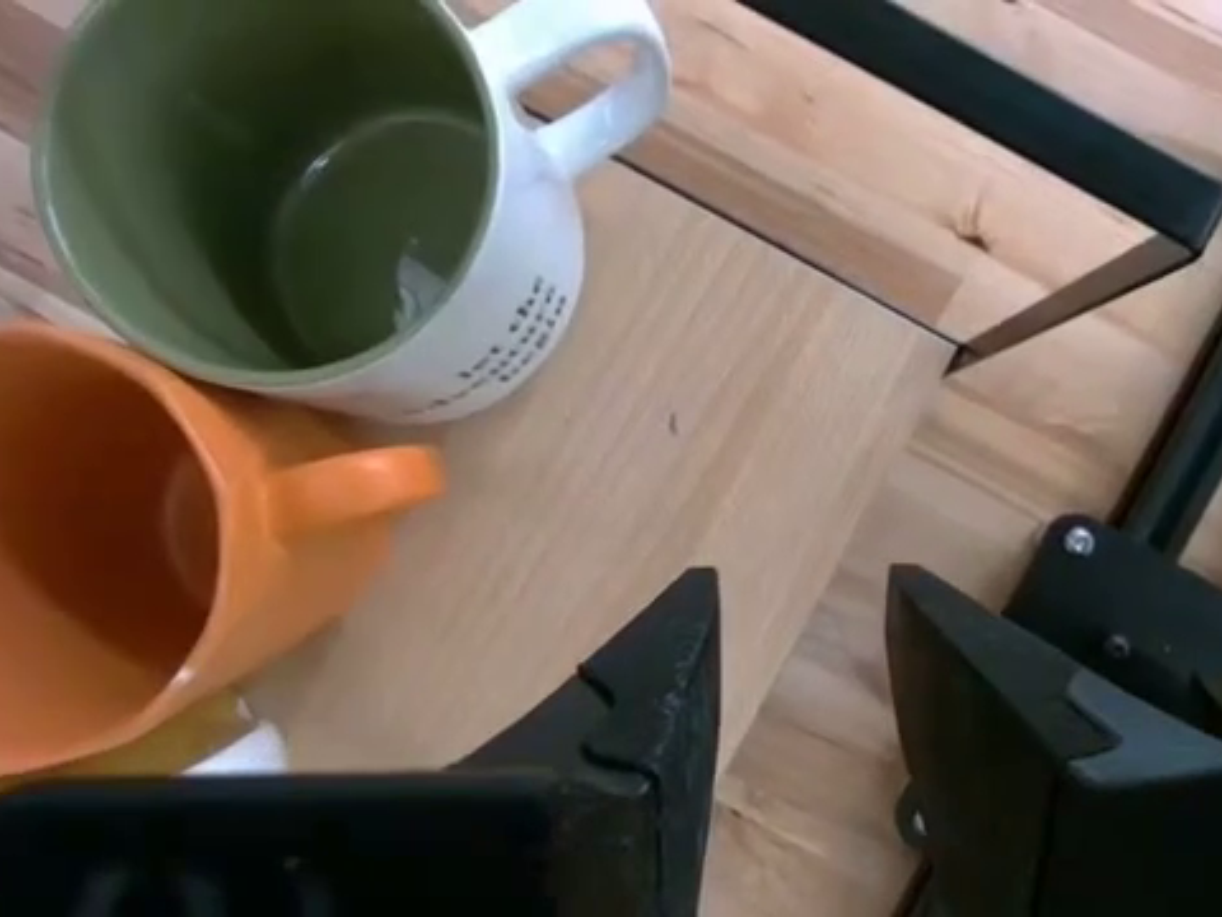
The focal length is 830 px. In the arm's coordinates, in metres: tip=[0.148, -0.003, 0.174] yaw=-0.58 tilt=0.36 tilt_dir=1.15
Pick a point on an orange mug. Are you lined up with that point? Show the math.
Orange mug: pixel (146, 513)
Where the gripper would land: (794, 516)
Gap right in the image ≈ -0.187 m
Gap up in the image ≈ 0.001 m
Image right, in the arm's axes = (cos(yaw), sin(yaw)) = (cos(-0.58), sin(-0.58)) = (0.836, -0.548)
Image up, in the arm's axes = (-sin(yaw), cos(yaw)) = (0.548, 0.836)
Move = gap right × image right + gap up × image up = -0.187 × (0.836, -0.548) + 0.001 × (0.548, 0.836) = (-0.156, 0.103) m
New position = tip + move = (0.148, -0.003) + (-0.156, 0.103) = (-0.008, 0.100) m
Length of the move = √((-0.156)² + 0.103²) = 0.187 m
Lined up (within 0.02 m)? 0.187 ≥ 0.02, so no
